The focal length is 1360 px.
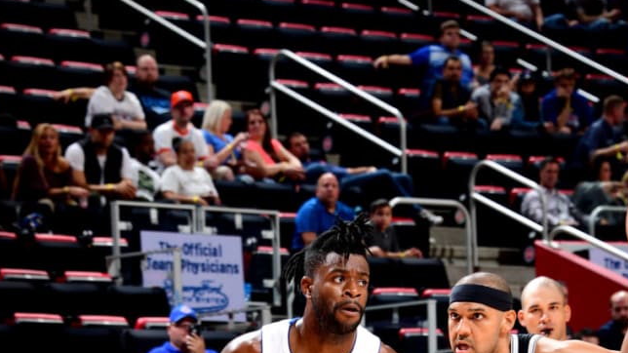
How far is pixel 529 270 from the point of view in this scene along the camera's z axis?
43.4ft

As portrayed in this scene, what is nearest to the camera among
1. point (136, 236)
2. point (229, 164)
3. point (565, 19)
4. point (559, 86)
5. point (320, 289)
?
point (320, 289)

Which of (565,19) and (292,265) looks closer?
(292,265)

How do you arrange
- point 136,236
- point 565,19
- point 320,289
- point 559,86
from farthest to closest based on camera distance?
point 565,19, point 559,86, point 136,236, point 320,289

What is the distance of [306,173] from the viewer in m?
13.0

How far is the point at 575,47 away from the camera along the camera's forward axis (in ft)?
58.2

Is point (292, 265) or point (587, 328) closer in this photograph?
point (292, 265)

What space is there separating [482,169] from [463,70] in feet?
4.56

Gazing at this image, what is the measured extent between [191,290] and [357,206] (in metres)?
2.42

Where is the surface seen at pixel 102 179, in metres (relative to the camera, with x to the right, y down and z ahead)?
(-1.73, 0.03, 11.21)

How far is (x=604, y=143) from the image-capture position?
14.6m

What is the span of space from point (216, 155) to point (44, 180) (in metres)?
1.90

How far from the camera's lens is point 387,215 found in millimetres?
11516

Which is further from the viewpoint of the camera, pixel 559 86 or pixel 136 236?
pixel 559 86

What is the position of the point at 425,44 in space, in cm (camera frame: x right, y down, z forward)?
(132, -156, 1616)

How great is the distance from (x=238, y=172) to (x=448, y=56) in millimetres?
3471

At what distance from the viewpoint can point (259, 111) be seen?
12.7 metres

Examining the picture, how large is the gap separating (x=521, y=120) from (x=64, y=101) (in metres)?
5.26

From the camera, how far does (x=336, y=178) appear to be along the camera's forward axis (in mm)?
12219

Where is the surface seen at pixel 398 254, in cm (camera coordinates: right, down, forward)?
(74, 68, 1192)

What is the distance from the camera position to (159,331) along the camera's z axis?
31.6ft

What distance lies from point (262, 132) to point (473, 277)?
7646mm

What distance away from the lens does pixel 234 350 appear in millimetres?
5521
